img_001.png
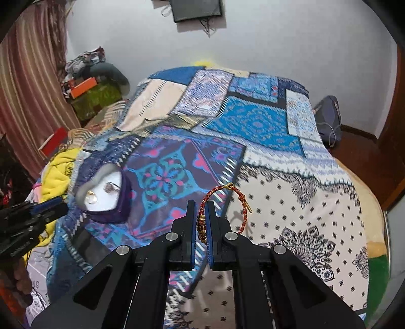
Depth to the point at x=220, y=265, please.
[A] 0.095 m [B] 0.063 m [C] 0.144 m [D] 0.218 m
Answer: B
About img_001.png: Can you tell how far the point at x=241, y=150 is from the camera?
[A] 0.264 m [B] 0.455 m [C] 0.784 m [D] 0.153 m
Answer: A
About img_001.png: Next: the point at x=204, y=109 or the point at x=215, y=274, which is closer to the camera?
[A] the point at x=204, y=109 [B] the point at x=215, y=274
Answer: B
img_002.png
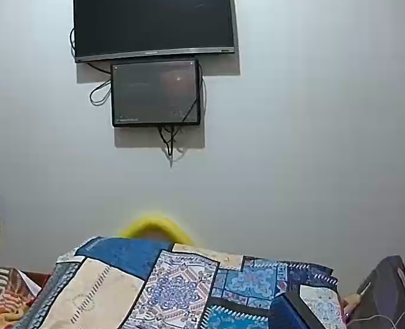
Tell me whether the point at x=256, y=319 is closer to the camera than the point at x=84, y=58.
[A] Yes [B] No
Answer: A
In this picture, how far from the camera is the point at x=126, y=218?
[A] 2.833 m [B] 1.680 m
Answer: B
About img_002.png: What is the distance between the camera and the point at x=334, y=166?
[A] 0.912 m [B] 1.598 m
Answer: B
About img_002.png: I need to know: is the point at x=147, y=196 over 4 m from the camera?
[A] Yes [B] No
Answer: B
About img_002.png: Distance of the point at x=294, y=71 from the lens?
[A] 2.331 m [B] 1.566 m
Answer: B
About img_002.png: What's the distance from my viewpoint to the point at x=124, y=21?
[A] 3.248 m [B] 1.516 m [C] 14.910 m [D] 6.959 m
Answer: B
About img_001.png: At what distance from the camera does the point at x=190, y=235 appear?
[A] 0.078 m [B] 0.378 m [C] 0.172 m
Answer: A
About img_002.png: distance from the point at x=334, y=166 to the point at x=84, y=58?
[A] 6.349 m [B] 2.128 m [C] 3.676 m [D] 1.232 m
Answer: D
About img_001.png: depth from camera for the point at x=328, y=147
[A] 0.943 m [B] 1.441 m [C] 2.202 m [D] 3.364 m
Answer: A
